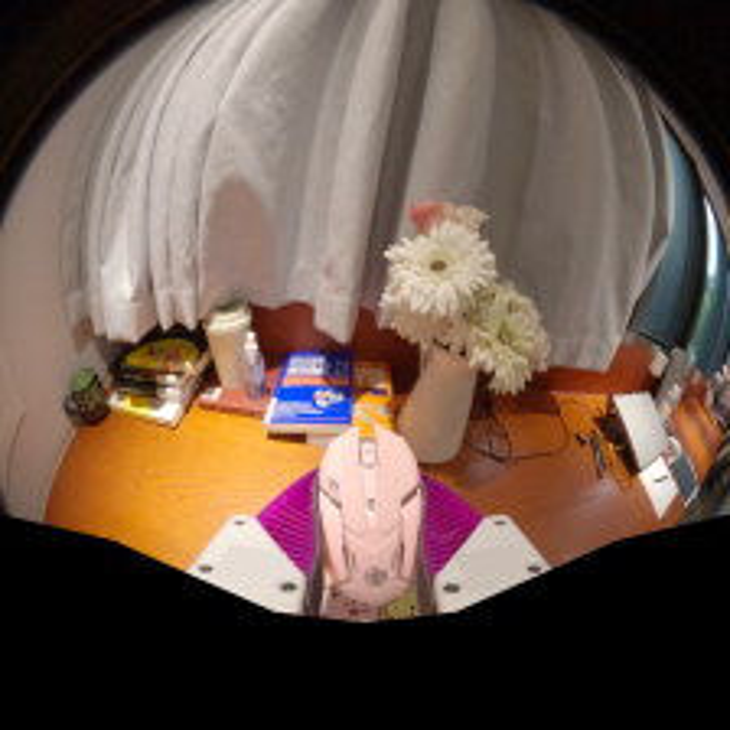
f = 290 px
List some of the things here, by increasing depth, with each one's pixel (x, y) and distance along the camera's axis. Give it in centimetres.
white flower: [438, 275]; 26.9 cm
white flower: [467, 216]; 29.2 cm
pink flower: [431, 213]; 29.6 cm
white flower: [454, 334]; 29.7 cm
white flower: [506, 337]; 30.1 cm
white flower: [415, 327]; 32.8 cm
white paper cup: [226, 327]; 43.0 cm
white vase: [431, 422]; 43.1 cm
clear plastic bottle: [252, 356]; 45.2 cm
orange book: [213, 395]; 49.5 cm
blue book: [314, 389]; 50.6 cm
black cable: [493, 425]; 55.6 cm
orange book: [373, 379]; 57.4 cm

